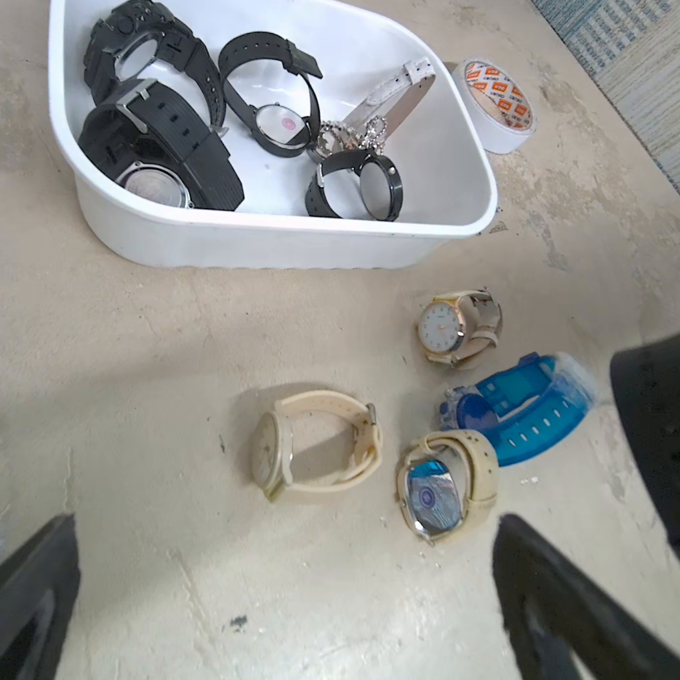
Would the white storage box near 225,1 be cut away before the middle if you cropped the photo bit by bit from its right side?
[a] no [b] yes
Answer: [a] no
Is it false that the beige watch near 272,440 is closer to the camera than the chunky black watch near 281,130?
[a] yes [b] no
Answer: [b] no
